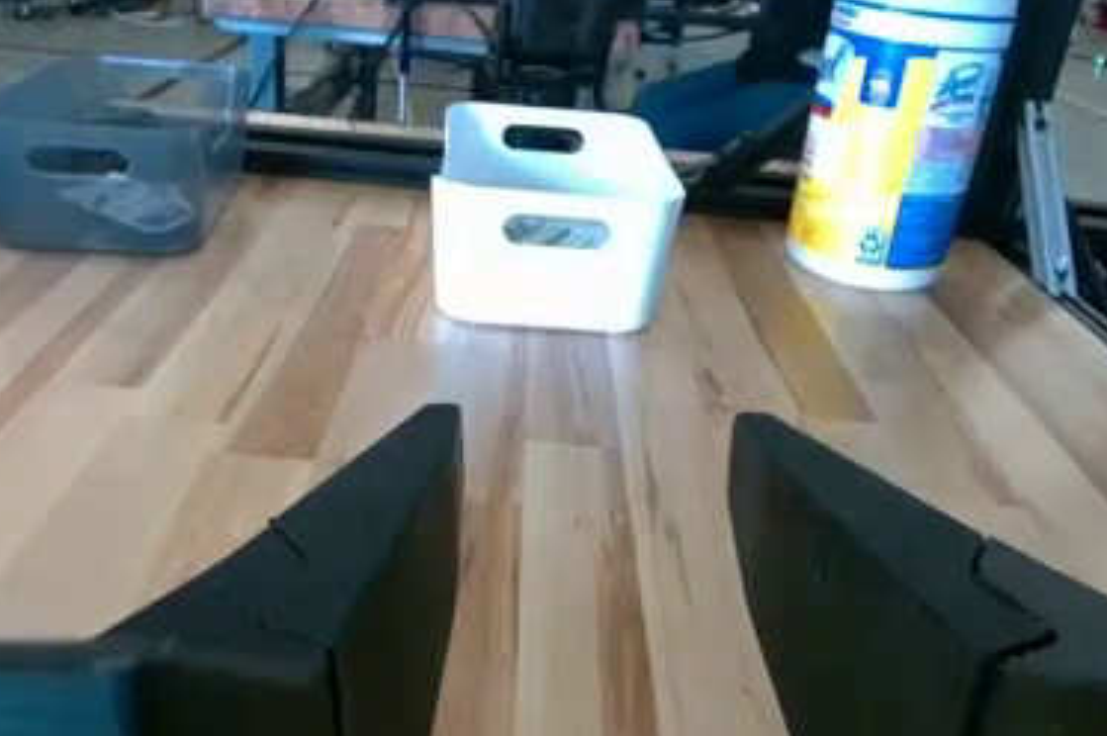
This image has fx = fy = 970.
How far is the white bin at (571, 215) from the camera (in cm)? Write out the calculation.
Real size ≈ 12.7 cm
Edge pixels: (435, 209), (671, 229)
Size in the image = √((671 - 435)² + (229 - 209)²) = 237 px
Depth = focal length × real size / size in the image = 970 × 12.7 / 237 = 52.0 cm
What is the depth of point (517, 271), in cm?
52.7
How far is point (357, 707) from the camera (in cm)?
6.0
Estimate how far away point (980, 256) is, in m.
0.736
